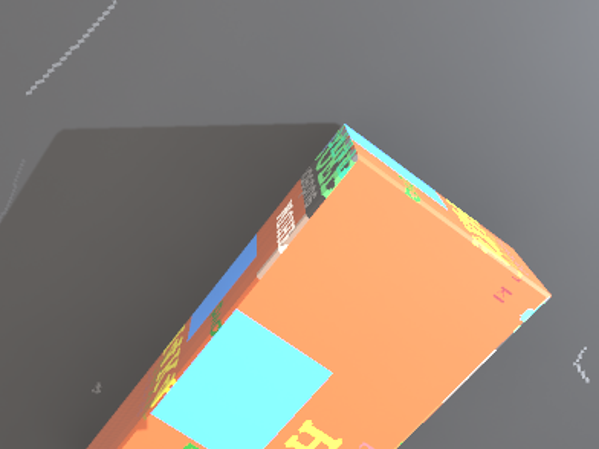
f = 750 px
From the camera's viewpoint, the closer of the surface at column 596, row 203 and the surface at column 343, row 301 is the surface at column 343, row 301.
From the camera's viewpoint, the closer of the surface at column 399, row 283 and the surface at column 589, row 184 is the surface at column 399, row 283.
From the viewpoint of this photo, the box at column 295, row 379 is 16 centimetres away.
